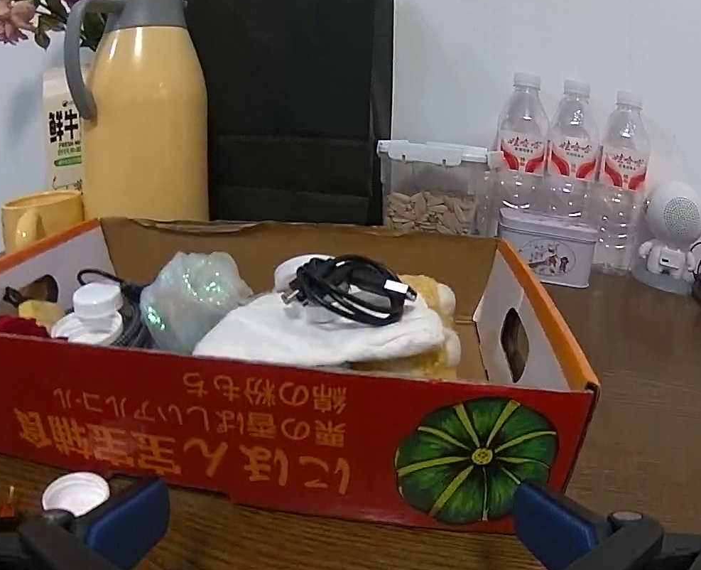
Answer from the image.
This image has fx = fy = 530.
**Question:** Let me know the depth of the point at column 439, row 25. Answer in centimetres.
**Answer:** Looks like 60.0 centimetres.

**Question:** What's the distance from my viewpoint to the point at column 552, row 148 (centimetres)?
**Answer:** Close to 57.1 centimetres.

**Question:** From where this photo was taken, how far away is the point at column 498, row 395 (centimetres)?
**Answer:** I'd estimate 16.6 centimetres.

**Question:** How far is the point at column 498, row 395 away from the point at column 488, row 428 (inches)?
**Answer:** 0.5 inches

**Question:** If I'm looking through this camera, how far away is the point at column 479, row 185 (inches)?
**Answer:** 20.9 inches.

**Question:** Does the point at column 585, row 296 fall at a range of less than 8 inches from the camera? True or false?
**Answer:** false

